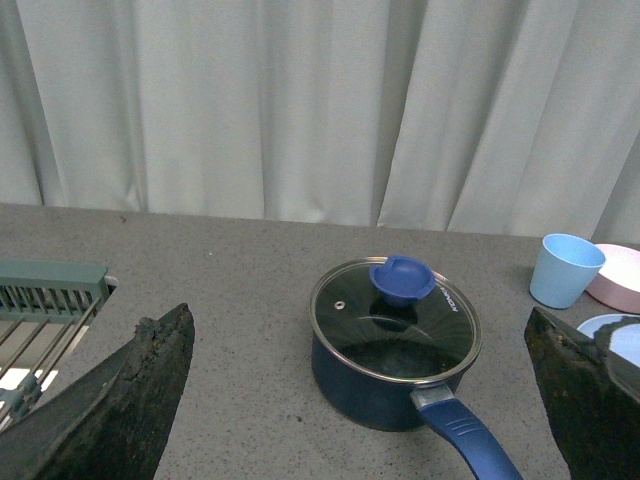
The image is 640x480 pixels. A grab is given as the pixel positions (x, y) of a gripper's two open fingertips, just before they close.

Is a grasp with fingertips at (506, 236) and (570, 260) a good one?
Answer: No

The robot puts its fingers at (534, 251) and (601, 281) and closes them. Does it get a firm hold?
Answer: Yes

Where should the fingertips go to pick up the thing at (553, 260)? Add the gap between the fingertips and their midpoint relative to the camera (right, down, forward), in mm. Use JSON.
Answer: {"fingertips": [[532, 252], [602, 279]], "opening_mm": 90, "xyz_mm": [339, 27, 545]}

